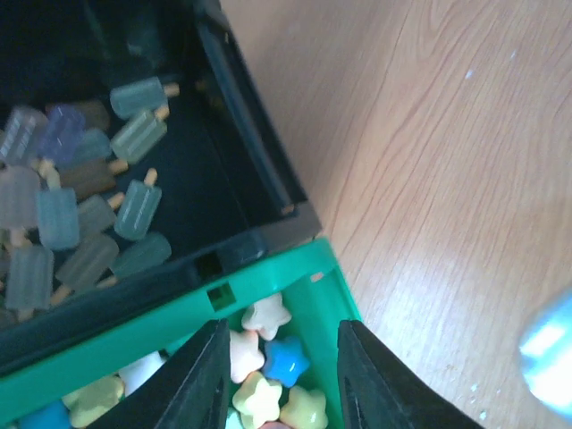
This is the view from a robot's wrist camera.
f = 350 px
closest between the green bin at [134, 338] and the spot at pixel [93, 113]	The green bin at [134, 338].
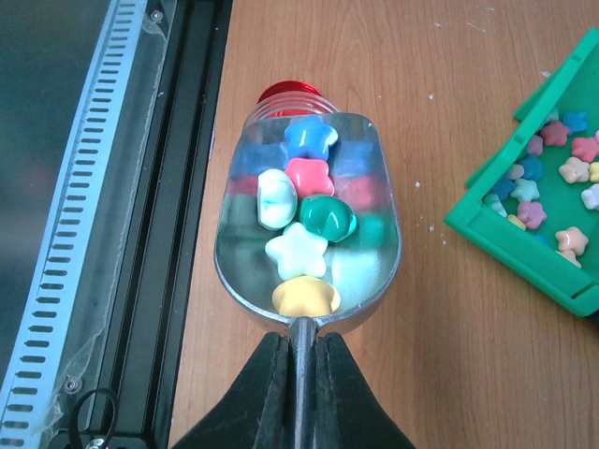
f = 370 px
closest between the spot at pixel [307, 289] and the black frame rail at [187, 187]	The spot at pixel [307, 289].
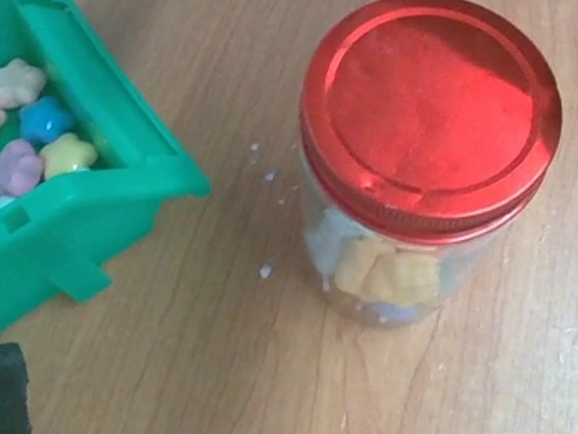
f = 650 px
closest between the lid at [429, 116] and the spot at pixel [307, 272]	The lid at [429, 116].
